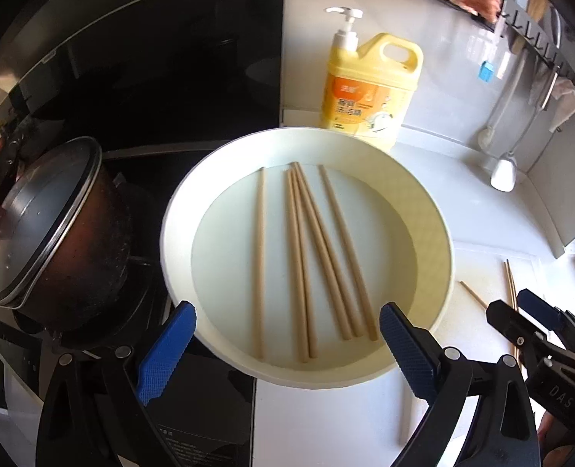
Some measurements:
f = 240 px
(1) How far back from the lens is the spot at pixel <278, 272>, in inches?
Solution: 9.1 in.
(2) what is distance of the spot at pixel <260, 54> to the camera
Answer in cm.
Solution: 24.7 cm.
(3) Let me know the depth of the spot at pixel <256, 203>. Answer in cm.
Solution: 27.8 cm.
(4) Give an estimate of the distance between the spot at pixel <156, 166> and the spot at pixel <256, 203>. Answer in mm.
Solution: 225 mm.
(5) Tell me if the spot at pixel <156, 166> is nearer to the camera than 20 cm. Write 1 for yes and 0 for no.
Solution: 0
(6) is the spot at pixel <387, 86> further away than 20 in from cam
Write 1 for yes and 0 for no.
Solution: 0
